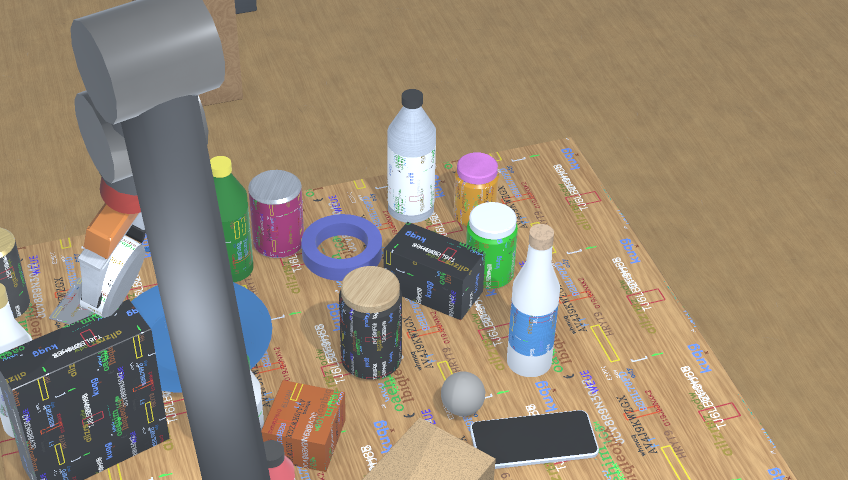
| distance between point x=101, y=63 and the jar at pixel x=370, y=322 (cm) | 79 |
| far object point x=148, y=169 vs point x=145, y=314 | point x=145, y=314 |
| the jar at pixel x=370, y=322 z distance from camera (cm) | 175 |
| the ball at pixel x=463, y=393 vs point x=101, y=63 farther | ball at pixel x=463, y=393 |
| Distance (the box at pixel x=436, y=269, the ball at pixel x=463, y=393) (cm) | 20 |
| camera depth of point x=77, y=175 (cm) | 330 |
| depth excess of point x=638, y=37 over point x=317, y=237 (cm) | 176 |
